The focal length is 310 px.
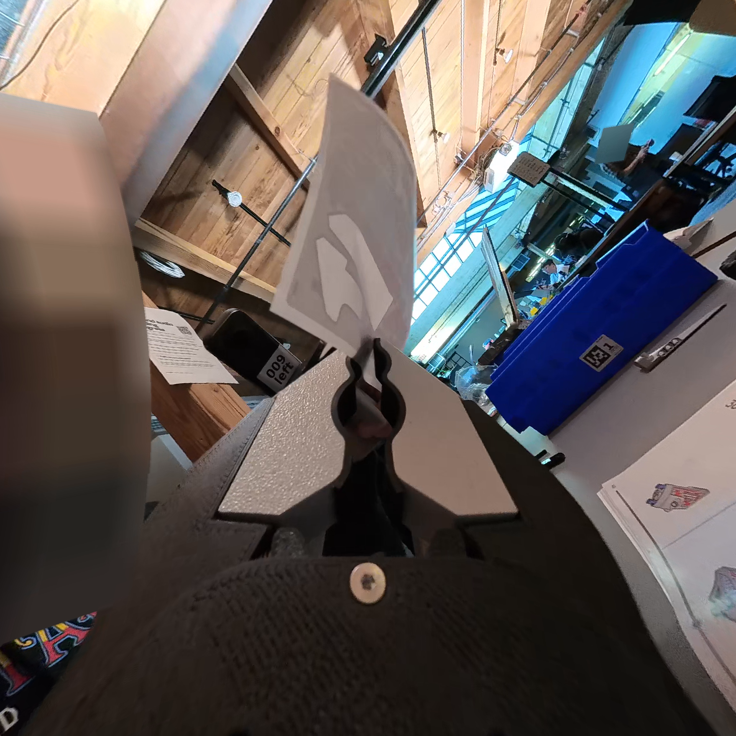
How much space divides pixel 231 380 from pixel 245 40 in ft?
5.104

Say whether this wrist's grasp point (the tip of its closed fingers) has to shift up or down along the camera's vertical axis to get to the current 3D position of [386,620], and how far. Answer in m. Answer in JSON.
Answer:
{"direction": "down", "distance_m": 0.052}

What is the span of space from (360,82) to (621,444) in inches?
153.68

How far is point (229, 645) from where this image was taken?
0.043 m

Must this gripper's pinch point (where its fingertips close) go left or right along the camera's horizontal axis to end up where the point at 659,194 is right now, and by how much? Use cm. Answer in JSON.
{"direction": "right", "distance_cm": 259.0}

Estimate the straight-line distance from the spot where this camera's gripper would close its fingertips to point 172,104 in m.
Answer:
2.077

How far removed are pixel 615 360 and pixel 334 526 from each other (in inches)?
15.66

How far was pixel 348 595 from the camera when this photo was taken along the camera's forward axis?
48 millimetres

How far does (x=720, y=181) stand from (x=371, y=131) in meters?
6.570

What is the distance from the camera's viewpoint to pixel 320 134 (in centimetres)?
301.4

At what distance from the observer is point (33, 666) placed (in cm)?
19.7

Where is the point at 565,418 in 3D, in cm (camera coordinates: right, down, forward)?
(27.0, 7.0, 42.3)

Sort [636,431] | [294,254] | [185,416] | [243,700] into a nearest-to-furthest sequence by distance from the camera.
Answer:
[243,700], [294,254], [636,431], [185,416]

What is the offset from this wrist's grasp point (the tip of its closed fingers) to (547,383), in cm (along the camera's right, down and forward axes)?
(24.6, 3.6, 27.0)

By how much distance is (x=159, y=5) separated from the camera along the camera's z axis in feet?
4.507

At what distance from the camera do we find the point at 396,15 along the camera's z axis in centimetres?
279.2

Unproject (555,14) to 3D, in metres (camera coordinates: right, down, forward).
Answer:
(2.624, -4.946, 4.319)

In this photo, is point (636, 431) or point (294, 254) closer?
point (294, 254)

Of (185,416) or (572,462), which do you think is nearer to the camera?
(572,462)

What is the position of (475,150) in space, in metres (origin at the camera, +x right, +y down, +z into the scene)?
(1.617, -3.272, 4.645)

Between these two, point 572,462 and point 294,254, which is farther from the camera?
point 572,462

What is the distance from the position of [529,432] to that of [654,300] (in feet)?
0.810

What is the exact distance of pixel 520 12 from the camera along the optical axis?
3.961 meters

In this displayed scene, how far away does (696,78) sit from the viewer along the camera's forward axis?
3.987m

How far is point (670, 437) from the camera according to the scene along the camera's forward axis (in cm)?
22.2

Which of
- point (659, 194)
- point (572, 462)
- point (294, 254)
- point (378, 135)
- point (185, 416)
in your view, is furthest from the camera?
point (659, 194)

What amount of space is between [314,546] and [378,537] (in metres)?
0.192
